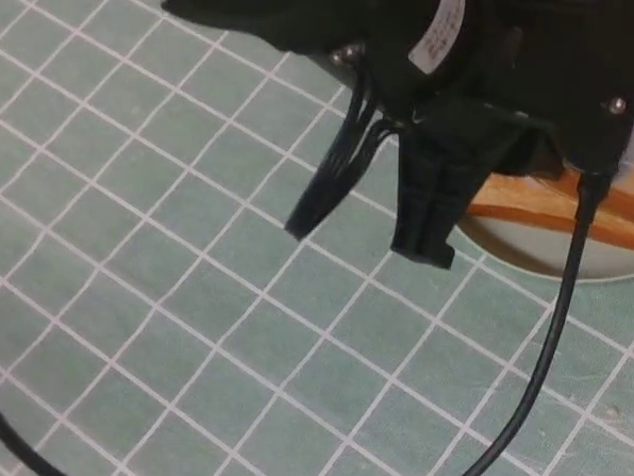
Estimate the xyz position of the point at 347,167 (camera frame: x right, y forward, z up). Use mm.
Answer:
(11, 366, 26)

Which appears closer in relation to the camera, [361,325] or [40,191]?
[361,325]

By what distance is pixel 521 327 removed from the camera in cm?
50.0

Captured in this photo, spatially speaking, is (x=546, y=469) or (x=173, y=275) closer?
(x=546, y=469)

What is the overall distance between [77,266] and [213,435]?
146 mm

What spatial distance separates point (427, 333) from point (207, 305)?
5.16 inches

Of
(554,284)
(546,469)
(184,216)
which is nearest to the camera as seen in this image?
(546,469)

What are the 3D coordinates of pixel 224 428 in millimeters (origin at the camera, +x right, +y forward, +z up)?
(-49, 525, -102)

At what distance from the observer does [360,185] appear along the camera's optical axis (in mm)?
572

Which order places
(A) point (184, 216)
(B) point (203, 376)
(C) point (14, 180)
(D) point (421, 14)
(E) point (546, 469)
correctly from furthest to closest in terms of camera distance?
(C) point (14, 180) → (A) point (184, 216) → (B) point (203, 376) → (E) point (546, 469) → (D) point (421, 14)

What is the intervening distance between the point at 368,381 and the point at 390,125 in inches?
7.28

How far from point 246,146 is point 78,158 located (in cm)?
11.2

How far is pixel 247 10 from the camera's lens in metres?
0.297

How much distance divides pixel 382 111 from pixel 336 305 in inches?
7.66

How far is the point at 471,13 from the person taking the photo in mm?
347

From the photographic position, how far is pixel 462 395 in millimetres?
492

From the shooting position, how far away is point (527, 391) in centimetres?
46.5

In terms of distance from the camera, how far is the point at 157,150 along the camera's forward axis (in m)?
0.629

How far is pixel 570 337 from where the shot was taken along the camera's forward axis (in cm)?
48.9

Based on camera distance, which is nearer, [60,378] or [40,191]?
[60,378]

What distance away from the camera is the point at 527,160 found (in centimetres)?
39.5

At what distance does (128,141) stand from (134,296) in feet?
0.365

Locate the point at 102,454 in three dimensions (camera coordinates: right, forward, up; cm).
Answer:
(-11.5, 54.0, -11.8)
